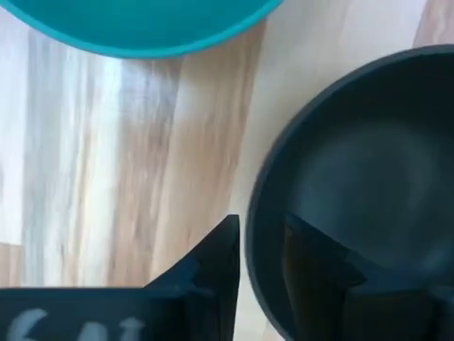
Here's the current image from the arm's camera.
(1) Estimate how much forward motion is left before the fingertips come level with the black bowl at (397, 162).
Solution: 2.7 inches
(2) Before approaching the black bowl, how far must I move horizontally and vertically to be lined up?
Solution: Right 3.4 inches, up 0.1 inches
